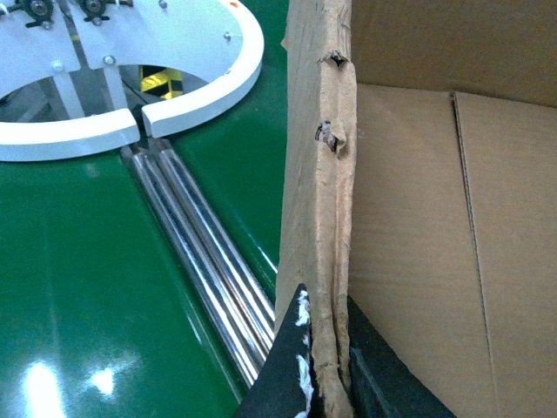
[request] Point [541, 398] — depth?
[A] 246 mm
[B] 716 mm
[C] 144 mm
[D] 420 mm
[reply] [A]
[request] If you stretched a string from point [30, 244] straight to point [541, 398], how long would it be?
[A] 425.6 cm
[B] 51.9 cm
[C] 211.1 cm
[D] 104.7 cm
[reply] [B]
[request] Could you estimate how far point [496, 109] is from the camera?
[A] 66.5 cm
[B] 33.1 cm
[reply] [B]
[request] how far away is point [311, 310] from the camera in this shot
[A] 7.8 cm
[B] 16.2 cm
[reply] [A]
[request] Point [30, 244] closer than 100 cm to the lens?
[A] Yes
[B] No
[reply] [A]
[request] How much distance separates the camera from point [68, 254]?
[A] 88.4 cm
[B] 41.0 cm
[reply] [B]
